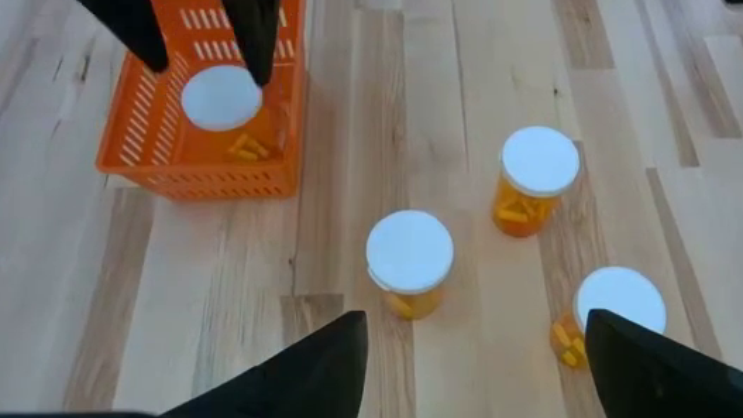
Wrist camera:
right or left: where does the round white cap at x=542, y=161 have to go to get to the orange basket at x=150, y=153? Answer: left
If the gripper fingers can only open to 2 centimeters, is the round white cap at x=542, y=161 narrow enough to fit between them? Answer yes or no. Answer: no
